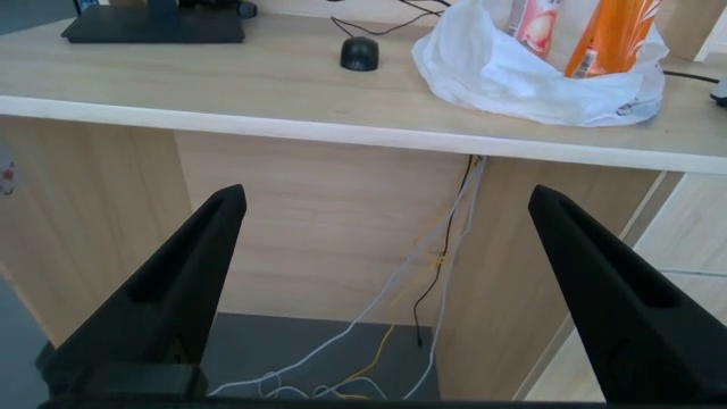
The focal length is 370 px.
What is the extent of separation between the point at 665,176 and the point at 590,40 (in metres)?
0.178

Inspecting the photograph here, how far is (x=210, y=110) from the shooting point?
0.349m

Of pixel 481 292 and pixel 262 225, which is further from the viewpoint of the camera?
pixel 262 225

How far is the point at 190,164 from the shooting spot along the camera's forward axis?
93.9 cm

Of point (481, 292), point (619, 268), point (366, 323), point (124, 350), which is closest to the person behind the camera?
point (124, 350)

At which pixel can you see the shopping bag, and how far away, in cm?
(511, 80), 33.2 cm

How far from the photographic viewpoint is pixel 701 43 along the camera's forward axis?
2.232 feet

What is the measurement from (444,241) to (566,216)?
37.14 inches

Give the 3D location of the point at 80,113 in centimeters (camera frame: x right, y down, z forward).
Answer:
(-26.7, -9.5, 34.4)

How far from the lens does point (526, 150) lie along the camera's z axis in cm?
35.9

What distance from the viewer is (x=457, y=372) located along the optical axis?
101.1 cm

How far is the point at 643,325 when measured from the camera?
80 millimetres

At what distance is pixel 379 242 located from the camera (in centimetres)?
108.6

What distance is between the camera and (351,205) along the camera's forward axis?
3.308ft

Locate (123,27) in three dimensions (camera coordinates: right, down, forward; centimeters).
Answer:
(-34.4, -26.4, 52.0)

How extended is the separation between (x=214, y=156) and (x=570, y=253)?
938mm

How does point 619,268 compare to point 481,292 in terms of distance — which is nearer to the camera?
point 619,268

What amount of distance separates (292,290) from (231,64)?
88.9 cm
